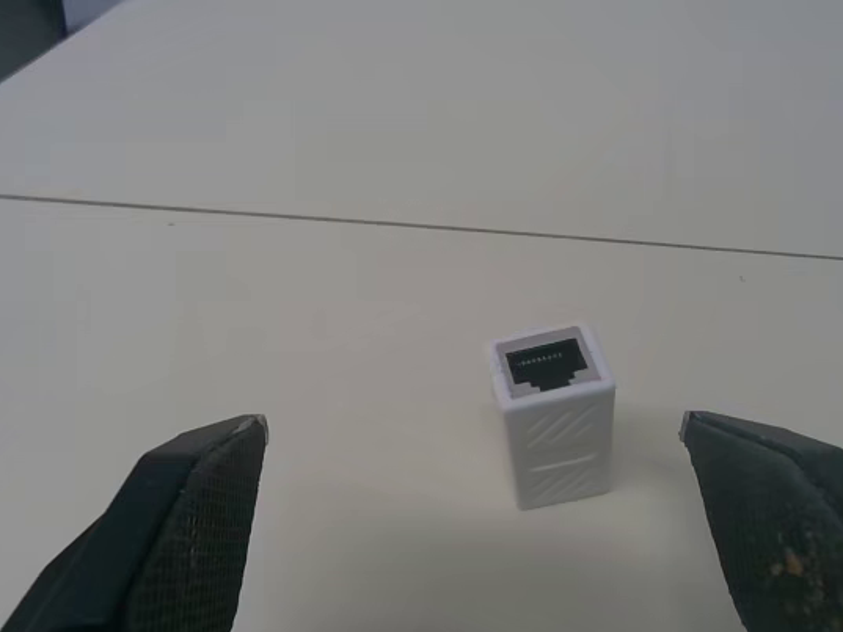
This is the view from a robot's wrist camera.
the white coupler @ (553, 416) depth	5 in.
